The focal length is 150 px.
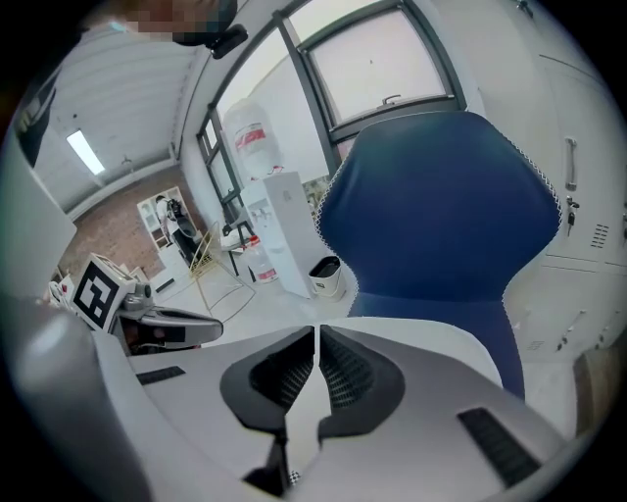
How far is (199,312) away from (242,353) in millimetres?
2035

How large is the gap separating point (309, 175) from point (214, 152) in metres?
2.18

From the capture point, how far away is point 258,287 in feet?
4.90

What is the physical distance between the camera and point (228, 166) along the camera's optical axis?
2.04 m

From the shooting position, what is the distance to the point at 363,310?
0.35 metres

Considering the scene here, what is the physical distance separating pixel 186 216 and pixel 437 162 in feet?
13.38

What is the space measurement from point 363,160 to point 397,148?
0.07 m

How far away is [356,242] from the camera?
30.2 cm

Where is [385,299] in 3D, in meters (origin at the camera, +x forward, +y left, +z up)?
(0.349, -0.180, -0.122)

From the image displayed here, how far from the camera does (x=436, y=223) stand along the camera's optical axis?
0.21m

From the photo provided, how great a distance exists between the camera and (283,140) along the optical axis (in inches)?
51.16

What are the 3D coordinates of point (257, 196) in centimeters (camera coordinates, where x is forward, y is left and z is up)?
(80.3, 34.1, 32.5)

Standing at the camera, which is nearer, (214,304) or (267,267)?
(267,267)

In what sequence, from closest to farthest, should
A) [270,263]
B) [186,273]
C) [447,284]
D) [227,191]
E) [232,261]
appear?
[447,284] → [270,263] → [232,261] → [227,191] → [186,273]

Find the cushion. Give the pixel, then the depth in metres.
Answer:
[436,225], 0.217 metres

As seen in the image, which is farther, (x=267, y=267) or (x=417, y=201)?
(x=267, y=267)

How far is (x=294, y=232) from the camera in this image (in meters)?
0.91

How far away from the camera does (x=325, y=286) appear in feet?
3.02
